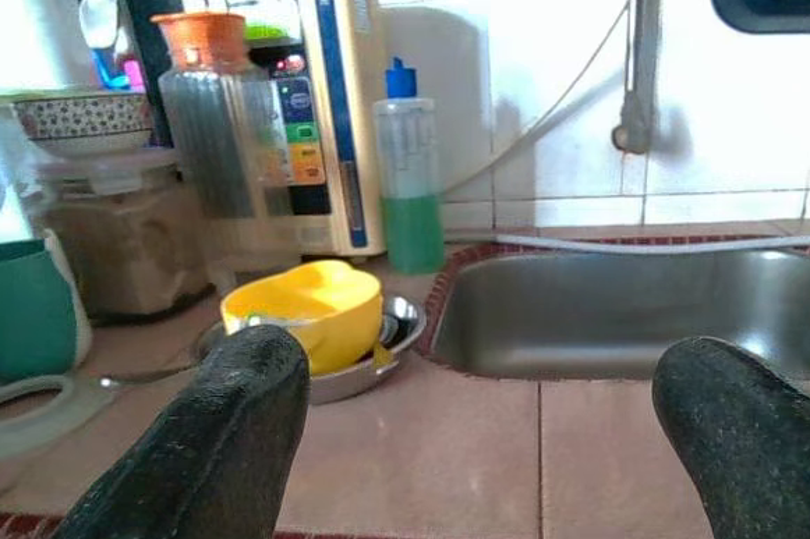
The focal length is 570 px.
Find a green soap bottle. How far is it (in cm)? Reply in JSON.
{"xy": [405, 116], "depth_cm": 52.5}
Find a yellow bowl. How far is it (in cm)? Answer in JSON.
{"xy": [329, 294], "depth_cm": 43.8}
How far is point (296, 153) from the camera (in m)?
0.559
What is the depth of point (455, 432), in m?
0.322
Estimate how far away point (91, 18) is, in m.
0.559
